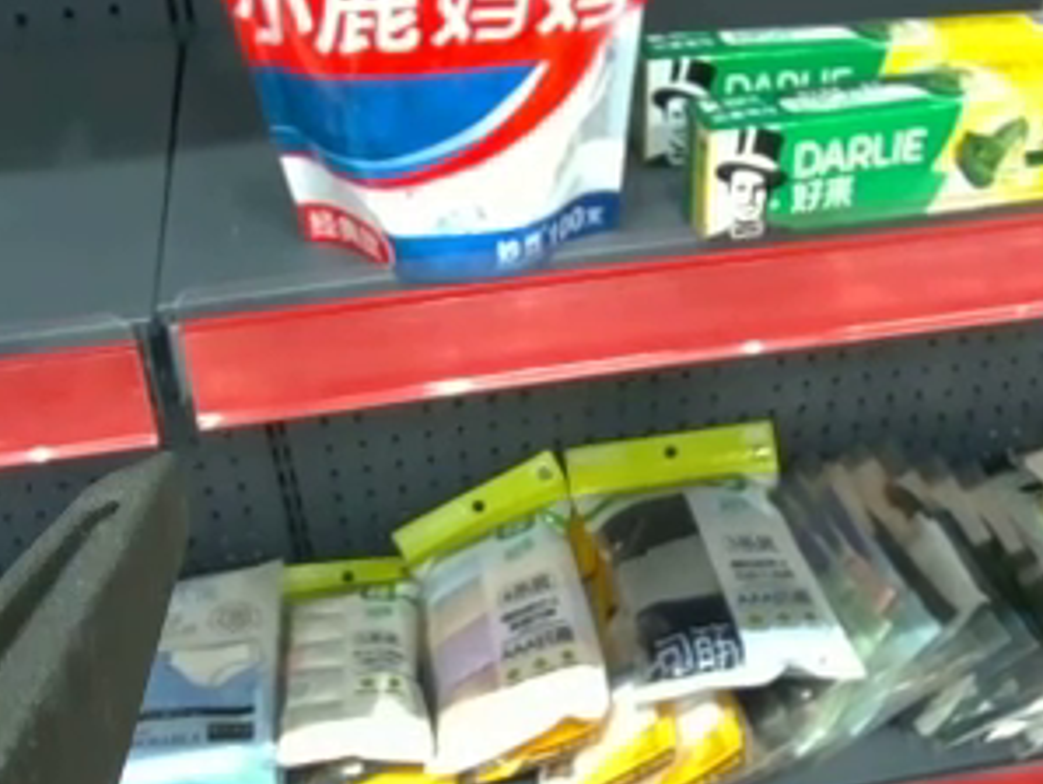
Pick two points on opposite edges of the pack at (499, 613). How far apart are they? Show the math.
Actual span ≈ 11.8 cm
Edges: (424, 629), (582, 596)
Span in pixels = √((582 - 424)² + (629 - 596)²) = 161 px
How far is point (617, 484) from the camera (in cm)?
86.3
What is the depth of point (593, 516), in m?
0.844
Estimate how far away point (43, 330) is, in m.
0.417
